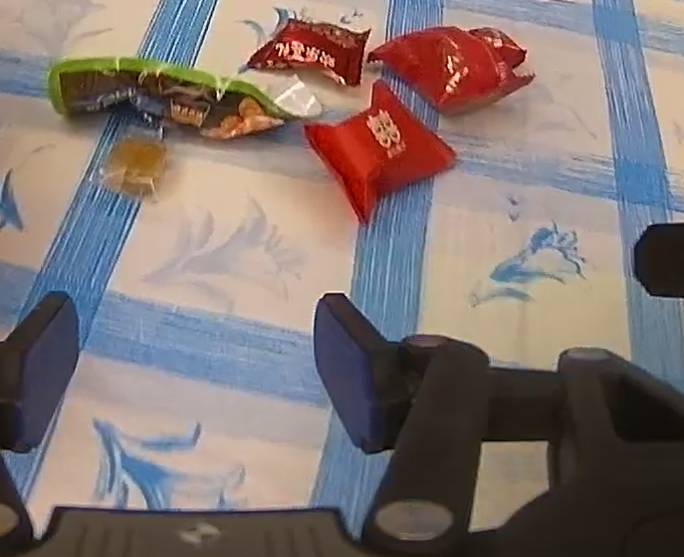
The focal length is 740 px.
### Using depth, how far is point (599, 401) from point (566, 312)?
Approximately 21.2 cm.

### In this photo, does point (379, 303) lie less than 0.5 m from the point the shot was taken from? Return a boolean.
true

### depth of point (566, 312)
The camera is 29.2 cm from point (566, 312).

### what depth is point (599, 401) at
Point (599, 401) sits about 8.8 cm away.

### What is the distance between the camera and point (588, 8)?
Looks like 39.0 cm.

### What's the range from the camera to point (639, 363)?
Maybe 28.4 cm.

